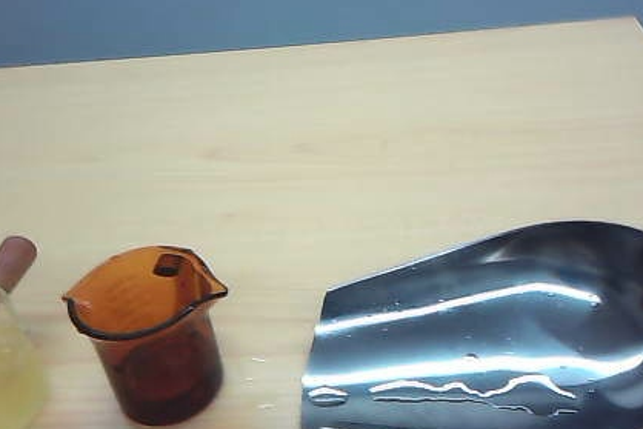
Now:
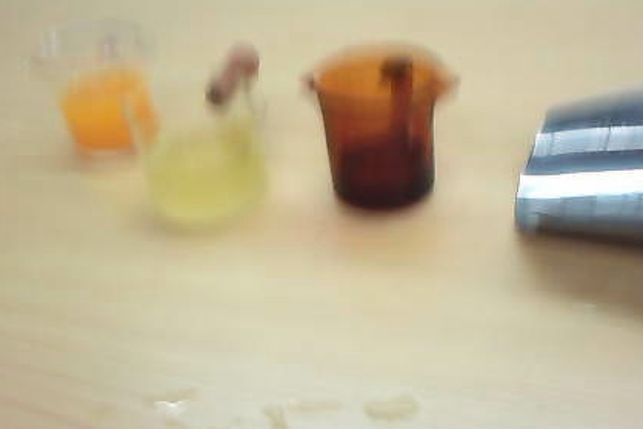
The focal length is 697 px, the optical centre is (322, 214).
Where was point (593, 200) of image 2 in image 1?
[370, 397]
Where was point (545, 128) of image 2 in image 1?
[324, 316]
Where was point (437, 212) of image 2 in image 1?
[227, 411]
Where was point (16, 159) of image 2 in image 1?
out of view
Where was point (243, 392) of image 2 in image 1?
out of view
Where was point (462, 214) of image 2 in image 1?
[250, 417]
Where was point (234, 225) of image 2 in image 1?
out of view
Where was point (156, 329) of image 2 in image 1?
out of view
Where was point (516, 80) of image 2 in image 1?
[309, 236]
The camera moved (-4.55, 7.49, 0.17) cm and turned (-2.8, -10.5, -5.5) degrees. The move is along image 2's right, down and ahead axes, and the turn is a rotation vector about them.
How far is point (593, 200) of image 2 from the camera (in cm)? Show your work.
Same point in image 1: (370, 397)
Lens distortion: small
Without the rotation = (370, 397) rotated by (2.8, 10.5, 5.5) degrees = (483, 375)
Shift in y = 375 − 200 = 175 px
Pixels from centre = 375 − 214 = 161 px
Depth = (focal length × move down − pixels from centre × move ahead) / shift = (697 × 7.49 − 161 × 0.17) / 175 = (5220.53 − 27.37) / 175 = 5193.16 / 175 = 29.7 cm
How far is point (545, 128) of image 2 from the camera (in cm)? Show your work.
Same point in image 1: (324, 316)
Lens distortion: small
Without the rotation = (324, 316) rotated by (2.8, 10.5, 5.5) degrees = (444, 289)
Shift in y = 289 − 128 = 161 px
Pixels from centre = 289 − 214 = 75 px
Depth = (focal length × move down − pixels from centre × move ahead) / shift = (697 × 7.49 − 75 × 0.17) / 161 = (5220.53 − 12.75) / 161 = 5207.78 / 161 = 32.3 cm
